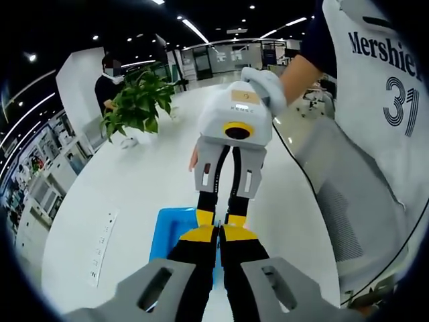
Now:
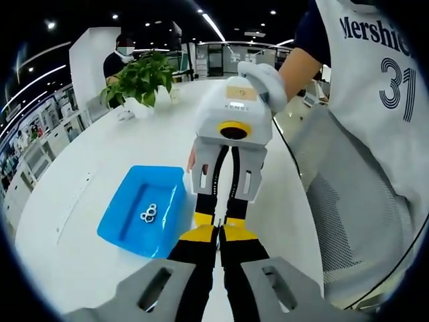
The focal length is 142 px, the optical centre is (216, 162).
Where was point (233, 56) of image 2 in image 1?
[219, 55]
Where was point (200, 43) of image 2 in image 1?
[184, 48]
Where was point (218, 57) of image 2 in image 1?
[205, 59]
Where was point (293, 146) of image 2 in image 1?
[300, 159]
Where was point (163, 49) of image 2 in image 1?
[148, 60]
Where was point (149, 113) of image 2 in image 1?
[152, 138]
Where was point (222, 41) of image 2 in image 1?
[206, 43]
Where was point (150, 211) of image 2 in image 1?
hidden
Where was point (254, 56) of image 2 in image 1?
[239, 52]
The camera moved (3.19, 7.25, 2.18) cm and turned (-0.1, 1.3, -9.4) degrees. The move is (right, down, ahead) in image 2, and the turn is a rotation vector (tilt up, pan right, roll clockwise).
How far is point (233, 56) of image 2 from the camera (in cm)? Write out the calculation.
In image 1: (219, 55)
Lens distortion: too large to triangulate
Depth by eye ≈ 491.2 cm
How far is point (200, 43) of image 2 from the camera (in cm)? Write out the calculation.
In image 1: (184, 48)
Lens distortion: too large to triangulate
Depth by eye ≈ 465.2 cm
